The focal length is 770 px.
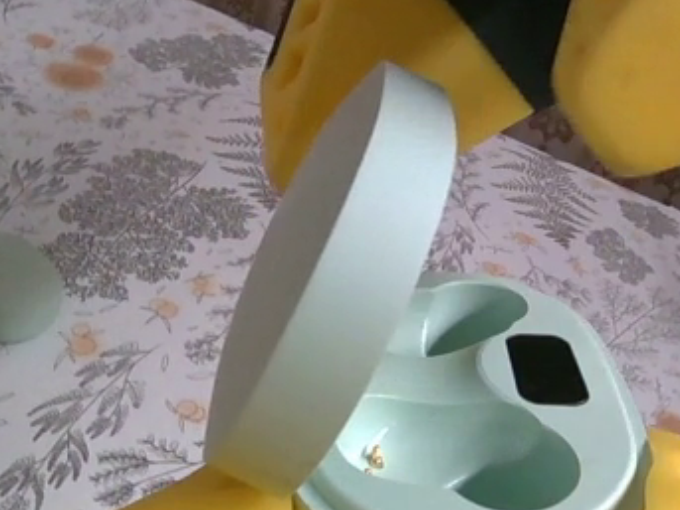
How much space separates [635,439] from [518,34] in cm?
11.1

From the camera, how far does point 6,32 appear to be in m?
0.615

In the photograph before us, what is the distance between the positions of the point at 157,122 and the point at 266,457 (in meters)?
0.528

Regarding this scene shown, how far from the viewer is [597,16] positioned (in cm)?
7.1

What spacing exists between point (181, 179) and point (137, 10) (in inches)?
10.27

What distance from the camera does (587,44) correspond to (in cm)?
7.1

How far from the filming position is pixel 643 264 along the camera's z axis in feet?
1.961

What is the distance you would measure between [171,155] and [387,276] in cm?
49.5

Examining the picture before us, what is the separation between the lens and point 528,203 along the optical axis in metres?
0.627

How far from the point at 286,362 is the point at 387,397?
21mm

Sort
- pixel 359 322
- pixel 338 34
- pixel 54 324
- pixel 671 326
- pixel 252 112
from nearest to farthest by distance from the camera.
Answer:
pixel 359 322
pixel 338 34
pixel 54 324
pixel 671 326
pixel 252 112

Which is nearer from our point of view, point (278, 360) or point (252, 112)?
point (278, 360)

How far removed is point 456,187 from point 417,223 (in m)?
0.558

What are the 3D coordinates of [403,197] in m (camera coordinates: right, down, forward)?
(0.006, -0.005, 0.067)

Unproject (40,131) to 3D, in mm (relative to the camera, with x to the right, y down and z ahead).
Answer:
(-192, -80, 525)

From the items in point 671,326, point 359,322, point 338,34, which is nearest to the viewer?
point 359,322

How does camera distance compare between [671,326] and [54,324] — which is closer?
[54,324]

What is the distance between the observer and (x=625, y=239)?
622 millimetres

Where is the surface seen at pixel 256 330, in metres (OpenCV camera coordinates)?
(-0.008, 0.007, 0.076)

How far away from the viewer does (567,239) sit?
23.49 inches

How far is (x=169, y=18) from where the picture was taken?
71.5 cm

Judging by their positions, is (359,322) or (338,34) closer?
(359,322)

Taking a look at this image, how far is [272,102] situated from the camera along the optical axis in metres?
0.150
